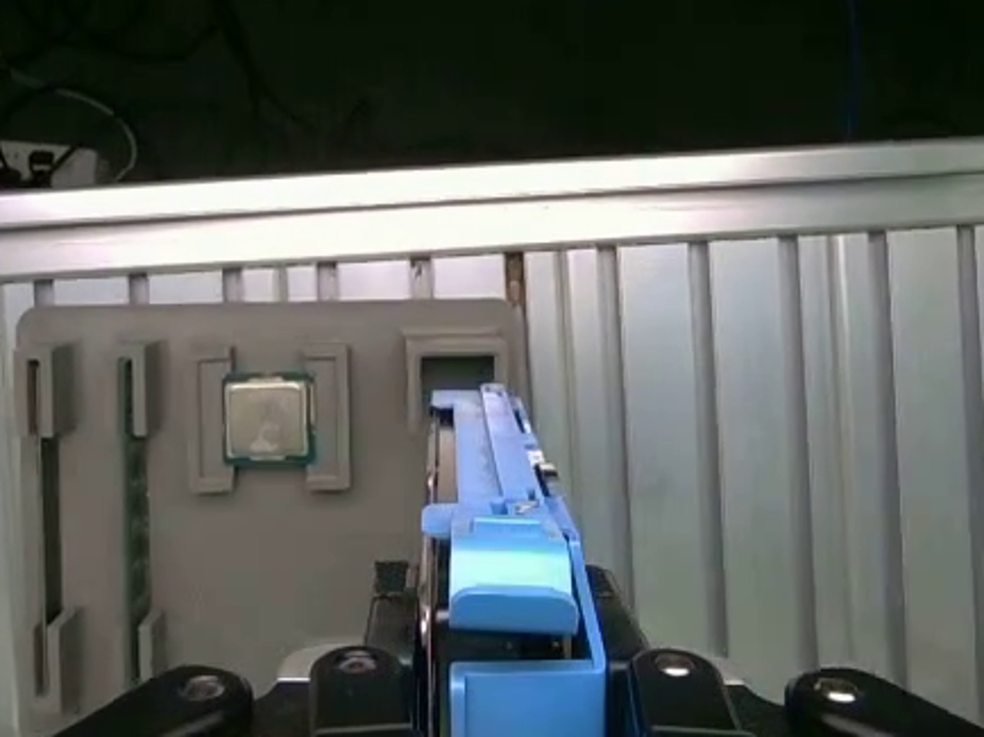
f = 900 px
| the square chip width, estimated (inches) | 1.4 |
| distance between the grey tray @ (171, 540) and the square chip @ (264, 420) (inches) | 2.6 |
